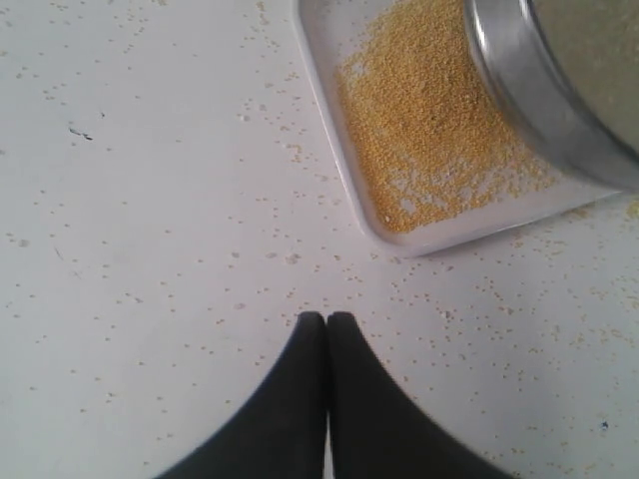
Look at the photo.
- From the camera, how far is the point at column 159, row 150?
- around 0.293 m
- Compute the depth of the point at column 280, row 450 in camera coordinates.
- around 0.065 m
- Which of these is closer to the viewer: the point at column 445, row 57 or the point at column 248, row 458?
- the point at column 248, row 458
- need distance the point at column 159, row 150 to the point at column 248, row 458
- around 0.256 m
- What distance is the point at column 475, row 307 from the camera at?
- around 0.308 m
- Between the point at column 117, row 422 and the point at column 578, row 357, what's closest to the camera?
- the point at column 117, row 422
